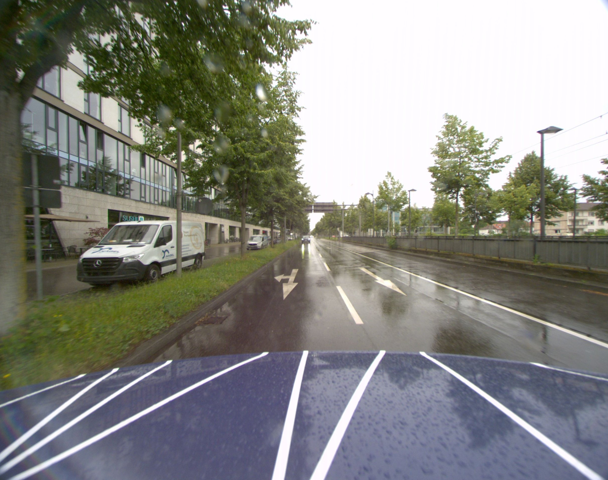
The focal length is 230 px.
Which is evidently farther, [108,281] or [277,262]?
[277,262]

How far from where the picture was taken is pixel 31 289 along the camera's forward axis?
768cm

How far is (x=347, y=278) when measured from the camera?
8.45 metres

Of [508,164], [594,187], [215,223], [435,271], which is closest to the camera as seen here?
[508,164]

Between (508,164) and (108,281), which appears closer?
(108,281)

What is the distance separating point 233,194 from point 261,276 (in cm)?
568

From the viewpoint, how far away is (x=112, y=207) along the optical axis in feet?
63.5

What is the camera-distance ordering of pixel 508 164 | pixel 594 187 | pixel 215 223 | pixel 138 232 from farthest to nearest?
pixel 215 223, pixel 594 187, pixel 508 164, pixel 138 232

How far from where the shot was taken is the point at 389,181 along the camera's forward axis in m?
22.3

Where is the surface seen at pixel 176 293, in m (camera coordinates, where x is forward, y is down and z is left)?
(5.48, 1.28, 3.03)

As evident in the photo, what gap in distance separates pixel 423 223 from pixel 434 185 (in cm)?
5616

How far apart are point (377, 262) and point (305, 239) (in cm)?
3710

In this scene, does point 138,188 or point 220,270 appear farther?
point 138,188

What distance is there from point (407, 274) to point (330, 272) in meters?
3.12

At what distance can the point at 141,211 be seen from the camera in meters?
22.6

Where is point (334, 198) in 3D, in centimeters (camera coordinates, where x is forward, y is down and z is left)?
(6172, -1118, -835)

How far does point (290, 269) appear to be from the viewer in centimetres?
1125

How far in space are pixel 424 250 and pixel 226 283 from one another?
44.8ft

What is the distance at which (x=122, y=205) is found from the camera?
20.4 m

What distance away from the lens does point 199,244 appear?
11088 mm

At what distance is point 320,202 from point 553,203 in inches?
1207

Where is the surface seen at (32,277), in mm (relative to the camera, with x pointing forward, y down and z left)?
(9717, 1553, 11407)

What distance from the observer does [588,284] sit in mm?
5956
